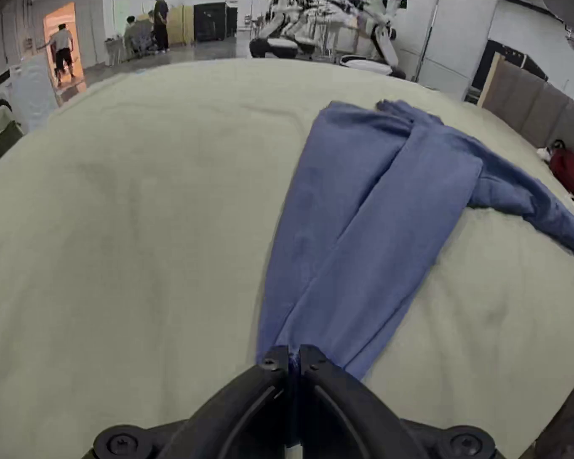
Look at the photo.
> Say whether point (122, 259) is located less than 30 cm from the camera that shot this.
yep
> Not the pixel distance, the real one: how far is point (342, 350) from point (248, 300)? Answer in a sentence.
The segment joining point (342, 350) and point (248, 300) has a length of 6.4 cm.
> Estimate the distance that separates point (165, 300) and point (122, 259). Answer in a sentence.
Measured point to point, point (165, 300) and point (122, 259) are 5.3 cm apart.
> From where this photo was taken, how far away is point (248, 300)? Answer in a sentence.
Along the camera's viewing axis, point (248, 300) is 13.7 cm out.
